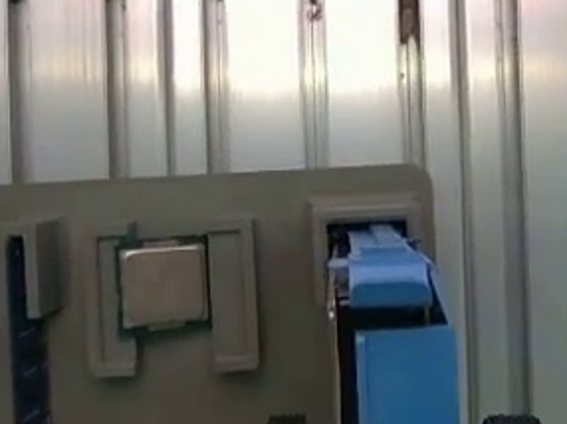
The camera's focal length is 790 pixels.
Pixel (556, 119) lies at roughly 31.3cm from the camera.
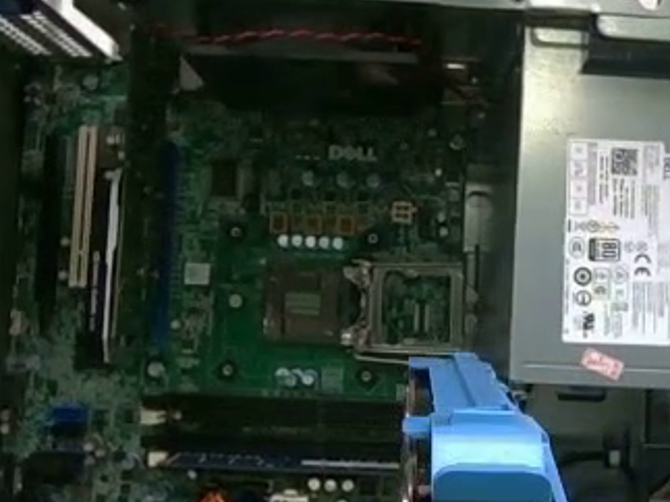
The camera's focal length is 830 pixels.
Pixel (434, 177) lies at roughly 44.8cm from the camera.
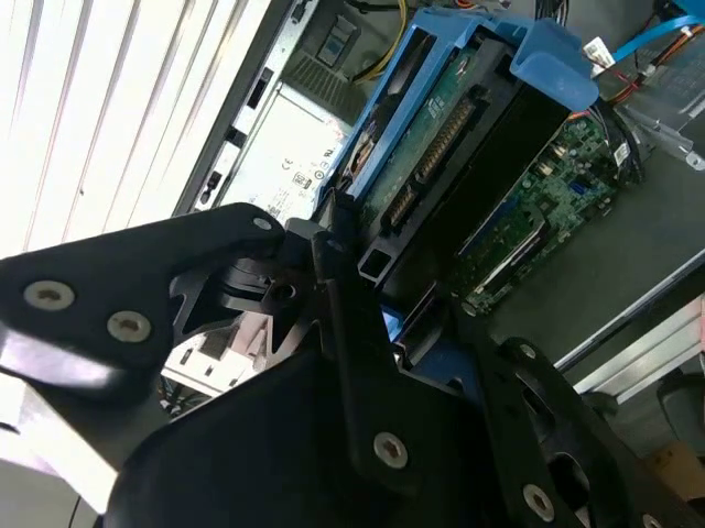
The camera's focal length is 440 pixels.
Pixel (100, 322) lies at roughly 6.6cm from the camera.
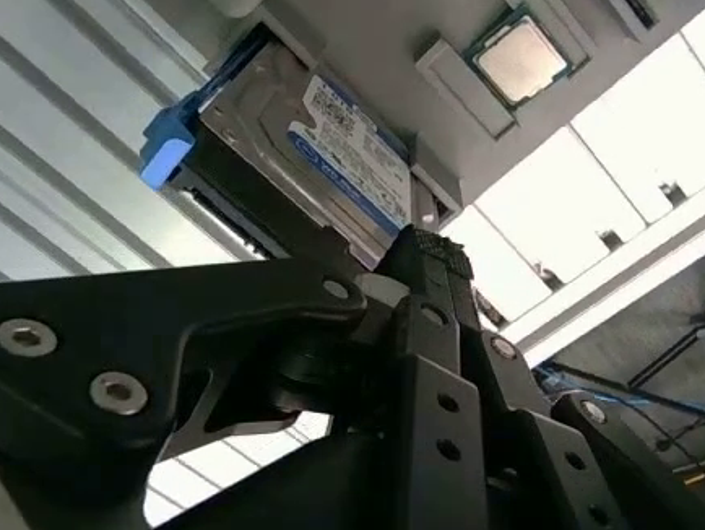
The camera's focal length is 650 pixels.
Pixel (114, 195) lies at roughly 36.2cm from the camera.
